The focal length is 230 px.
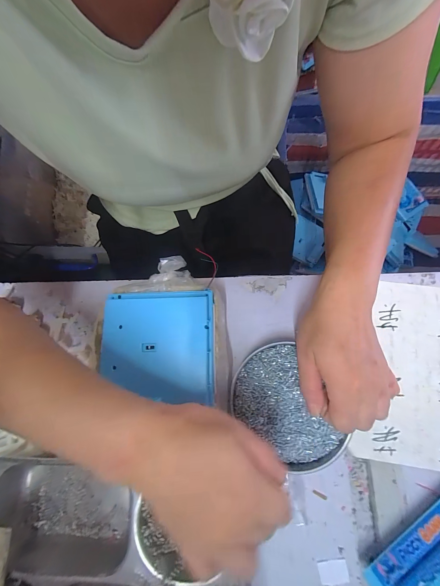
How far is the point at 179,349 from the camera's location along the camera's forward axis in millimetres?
257

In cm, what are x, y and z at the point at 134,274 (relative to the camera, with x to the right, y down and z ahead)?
(-16.3, -3.6, 44.3)

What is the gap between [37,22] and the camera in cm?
13.6

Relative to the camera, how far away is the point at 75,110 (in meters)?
0.176

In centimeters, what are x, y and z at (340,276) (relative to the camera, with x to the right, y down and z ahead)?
(11.8, -1.6, 22.8)

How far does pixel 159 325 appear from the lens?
267 millimetres

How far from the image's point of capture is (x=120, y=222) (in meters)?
0.411

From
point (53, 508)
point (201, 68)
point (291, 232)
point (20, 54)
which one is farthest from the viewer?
point (291, 232)

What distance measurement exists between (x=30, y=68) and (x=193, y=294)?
0.705 ft

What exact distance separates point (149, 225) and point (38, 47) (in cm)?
26.2

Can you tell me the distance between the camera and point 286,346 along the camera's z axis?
0.291 metres

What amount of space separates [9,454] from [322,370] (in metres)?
0.363

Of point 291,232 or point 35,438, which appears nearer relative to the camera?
point 35,438

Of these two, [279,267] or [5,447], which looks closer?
[5,447]

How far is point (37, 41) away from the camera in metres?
0.142

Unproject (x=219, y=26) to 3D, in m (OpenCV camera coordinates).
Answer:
(0.000, -0.175, 0.153)

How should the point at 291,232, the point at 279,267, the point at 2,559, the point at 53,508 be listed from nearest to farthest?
the point at 2,559 < the point at 53,508 < the point at 279,267 < the point at 291,232

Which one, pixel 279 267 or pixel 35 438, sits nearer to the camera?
pixel 35 438

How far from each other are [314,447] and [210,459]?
16.0 centimetres

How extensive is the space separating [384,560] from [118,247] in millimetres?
556

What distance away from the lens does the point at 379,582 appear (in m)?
0.221

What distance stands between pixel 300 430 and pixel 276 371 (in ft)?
0.220

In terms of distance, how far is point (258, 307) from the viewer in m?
0.318
